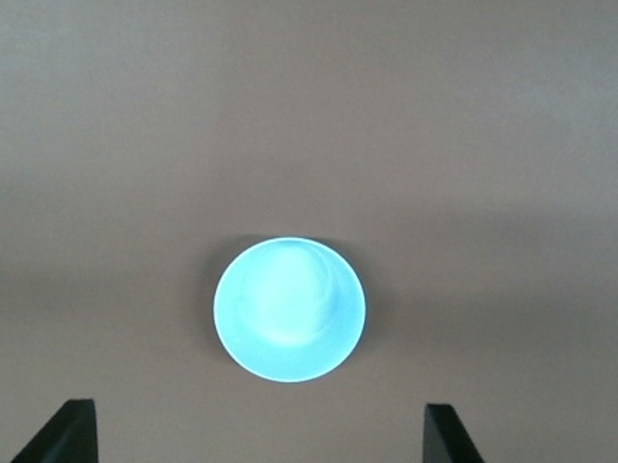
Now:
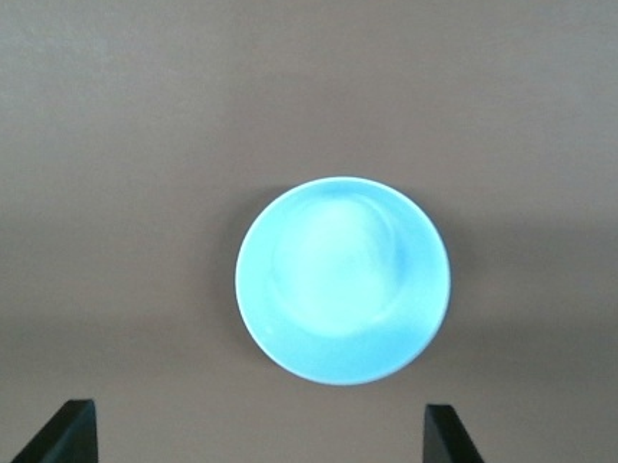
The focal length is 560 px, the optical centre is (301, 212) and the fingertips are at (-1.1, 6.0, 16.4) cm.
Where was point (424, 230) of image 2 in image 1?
[351, 276]
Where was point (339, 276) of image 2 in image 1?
[290, 302]
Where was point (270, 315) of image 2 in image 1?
[238, 330]
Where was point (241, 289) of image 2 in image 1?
[217, 311]
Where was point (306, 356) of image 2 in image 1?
[264, 361]
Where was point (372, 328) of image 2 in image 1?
[313, 340]
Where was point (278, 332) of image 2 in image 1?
[244, 342]
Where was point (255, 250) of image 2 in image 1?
[229, 283]
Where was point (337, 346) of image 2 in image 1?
[288, 354]
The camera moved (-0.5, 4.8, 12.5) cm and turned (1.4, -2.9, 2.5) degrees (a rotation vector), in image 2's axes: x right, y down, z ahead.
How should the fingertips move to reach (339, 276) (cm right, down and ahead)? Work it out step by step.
Match in image 1: (290, 302)
Lens distortion: small
With the camera's turn undone = (290, 302) rotated by (-1.4, 2.9, -2.5) degrees = (323, 316)
Disparity in y = 316 - 276 = 40 px
Pixels from centre = 316 - 212 = 104 px
Depth = (focal length * move down - pixels from centre * move ahead) / disparity = (560 * 4.8 - 104 * 12.5) / 40 = (2688 - 1300) / 40 = 1388 / 40 = 34.7 cm
Right of the camera = (x - centre x) * depth / focal length = (339 - 301) * 34.7 / 560 = 2.4 cm
Down from the camera = (y - centre y) * depth / focal length = (276 - 212) * 34.7 / 560 = 4.0 cm
Offset = (right, down, depth) - fingertips = (2.4, 4.0, 34.7) - (-1.1, 6.0, 16.4) = (3.5, -2.0, 18.3) cm
Would closing now pinch that exact spot? no
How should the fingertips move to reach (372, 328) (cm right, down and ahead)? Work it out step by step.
Match in image 1: (313, 340)
Lens distortion: small
With the camera's turn undone = (313, 340) rotated by (-1.4, 2.9, -2.5) degrees = (347, 354)
Disparity in y = 354 - 328 = 26 px
Pixels from centre = 354 - 212 = 142 px
Depth = (focal length * move down - pixels from centre * move ahead) / disparity = (560 * 4.8 - 142 * 12.5) / 26 = (2688 - 1775) / 26 = 913 / 26 = 35.1 cm
Right of the camera = (x - centre x) * depth / focal length = (372 - 301) * 35.1 / 560 = 4.5 cm
Down from the camera = (y - centre y) * depth / focal length = (328 - 212) * 35.1 / 560 = 7.3 cm
Offset = (right, down, depth) - fingertips = (4.5, 7.3, 35.1) - (-1.1, 6.0, 16.4) = (5.6, 1.3, 18.7) cm
Would closing now pinch that exact spot? no
